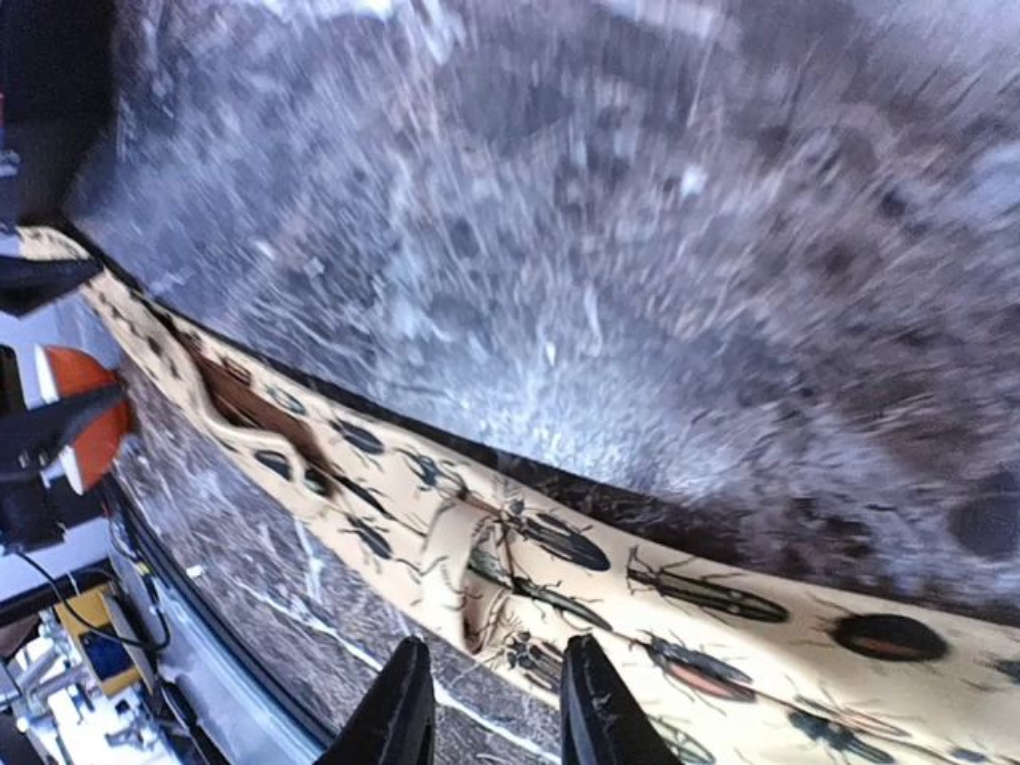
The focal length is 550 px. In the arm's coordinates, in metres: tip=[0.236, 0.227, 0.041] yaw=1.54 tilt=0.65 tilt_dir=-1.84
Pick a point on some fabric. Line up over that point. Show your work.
Fabric: pixel (753, 668)
Spot straight below the gripper: (573, 584)
Error right in the image ≈ 0.043 m
Error up in the image ≈ -0.007 m
Image right, in the arm's axes = (cos(yaw), sin(yaw)) = (cos(1.54), sin(1.54)) = (0.031, 1.000)
Image up, in the arm's axes = (-sin(yaw), cos(yaw)) = (-1.000, 0.031)
Move = error right × image right + error up × image up = 0.043 × (0.031, 1.000) + (-0.007) × (-1.000, 0.031) = (0.008, 0.043) m
Target = tip + move = (0.236, 0.227) + (0.008, 0.043) = (0.244, 0.270) m
Distance to move = √(0.008² + 0.043²) = 0.044 m
Lined up before the move (within 0.02 m)? 0.044 ≥ 0.02, so no
